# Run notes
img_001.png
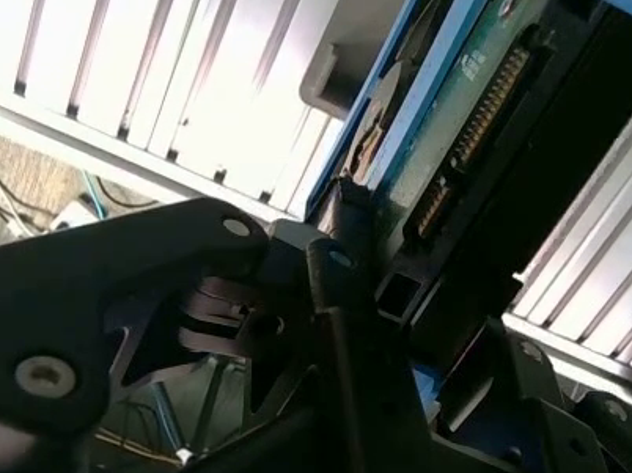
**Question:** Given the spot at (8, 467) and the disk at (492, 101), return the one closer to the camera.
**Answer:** The spot at (8, 467).

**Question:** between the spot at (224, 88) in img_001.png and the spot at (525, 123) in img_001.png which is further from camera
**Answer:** The spot at (224, 88) in img_001.png.

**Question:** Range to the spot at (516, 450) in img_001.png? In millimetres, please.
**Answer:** 96mm.

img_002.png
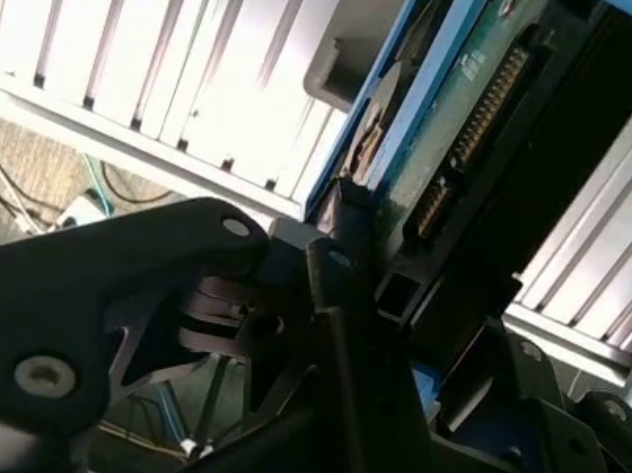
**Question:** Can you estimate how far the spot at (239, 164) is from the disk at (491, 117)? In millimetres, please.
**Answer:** 440mm.

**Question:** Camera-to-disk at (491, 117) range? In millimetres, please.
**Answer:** 114mm.

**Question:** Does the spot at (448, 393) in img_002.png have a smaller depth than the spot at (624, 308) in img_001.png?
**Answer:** Yep.

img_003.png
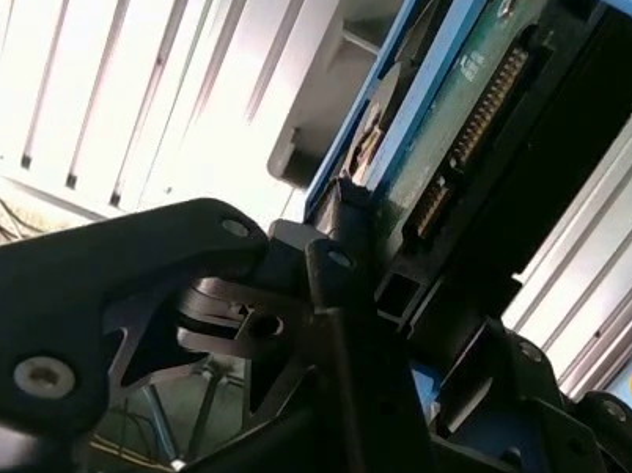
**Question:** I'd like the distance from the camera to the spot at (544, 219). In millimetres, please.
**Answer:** 117mm.

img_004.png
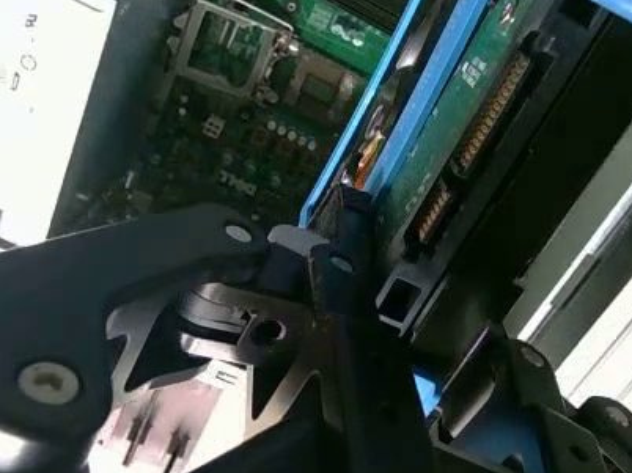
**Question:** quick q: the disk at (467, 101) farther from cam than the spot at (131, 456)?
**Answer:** Nope.

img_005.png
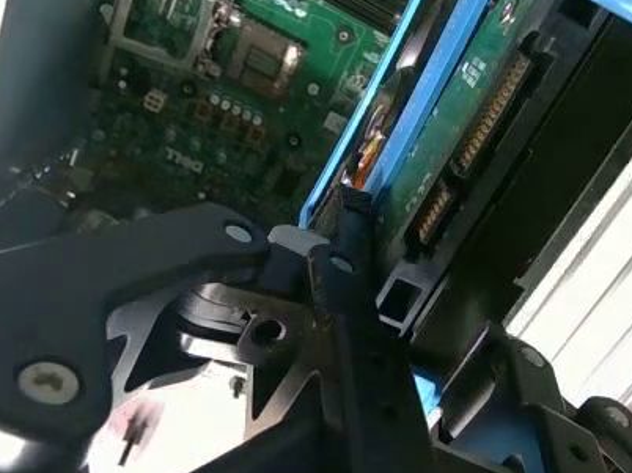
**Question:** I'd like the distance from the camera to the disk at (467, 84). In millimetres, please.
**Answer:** 133mm.

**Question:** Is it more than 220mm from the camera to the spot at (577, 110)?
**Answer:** Nope.

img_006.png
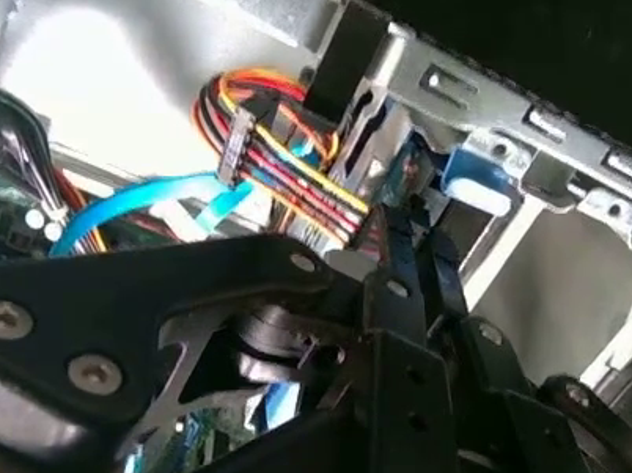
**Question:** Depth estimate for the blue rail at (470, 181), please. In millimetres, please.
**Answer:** 144mm.

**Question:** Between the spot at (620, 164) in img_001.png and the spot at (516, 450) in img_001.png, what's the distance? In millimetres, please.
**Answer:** 459mm.

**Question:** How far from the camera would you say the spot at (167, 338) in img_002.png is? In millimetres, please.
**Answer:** 106mm.

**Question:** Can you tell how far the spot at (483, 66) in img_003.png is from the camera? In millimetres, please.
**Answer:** 126mm.

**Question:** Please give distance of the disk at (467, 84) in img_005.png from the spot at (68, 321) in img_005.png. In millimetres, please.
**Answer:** 94mm.

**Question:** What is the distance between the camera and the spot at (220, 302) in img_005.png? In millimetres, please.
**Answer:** 112mm.

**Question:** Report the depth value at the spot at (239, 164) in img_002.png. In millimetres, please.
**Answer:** 542mm.

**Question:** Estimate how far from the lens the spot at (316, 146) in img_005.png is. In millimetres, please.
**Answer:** 428mm.

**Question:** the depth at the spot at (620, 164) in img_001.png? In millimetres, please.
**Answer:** 492mm.

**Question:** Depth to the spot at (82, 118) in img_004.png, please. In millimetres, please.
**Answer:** 288mm.

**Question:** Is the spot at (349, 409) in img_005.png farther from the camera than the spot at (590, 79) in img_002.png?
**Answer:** Nope.

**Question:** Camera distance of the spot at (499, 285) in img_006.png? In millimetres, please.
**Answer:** 278mm.

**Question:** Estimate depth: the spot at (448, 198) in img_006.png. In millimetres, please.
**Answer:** 157mm.

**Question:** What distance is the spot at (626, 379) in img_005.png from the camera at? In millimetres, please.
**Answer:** 518mm.

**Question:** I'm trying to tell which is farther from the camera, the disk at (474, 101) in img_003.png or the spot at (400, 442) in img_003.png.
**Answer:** The disk at (474, 101) in img_003.png.

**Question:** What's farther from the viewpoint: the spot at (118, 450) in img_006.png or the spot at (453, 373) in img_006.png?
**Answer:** The spot at (453, 373) in img_006.png.

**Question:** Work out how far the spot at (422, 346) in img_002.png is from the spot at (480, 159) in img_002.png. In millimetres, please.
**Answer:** 38mm.

